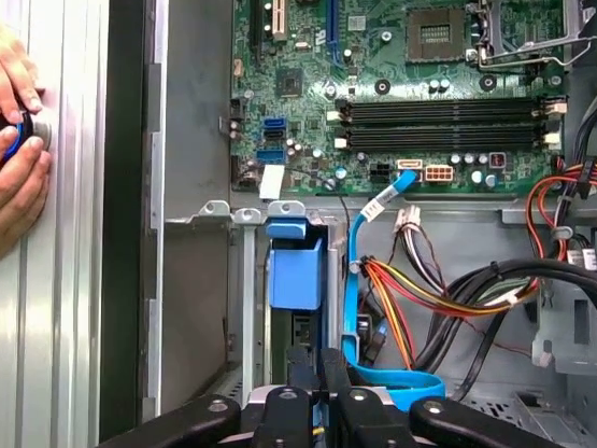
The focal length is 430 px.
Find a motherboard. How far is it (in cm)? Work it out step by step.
Location: (392, 54)
Edge pixels: (233, 64), (563, 66)
Apparent size = sqrt((563 - 233)^2 + (66 - 64)^2) = 330 px
Real size ≈ 24.2 cm
Distance = focal length * real size / apparent size = 430 * 24.2 / 330 = 31.5 cm
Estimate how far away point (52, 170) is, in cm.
40.3
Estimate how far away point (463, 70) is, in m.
0.309
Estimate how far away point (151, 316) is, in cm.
19.3
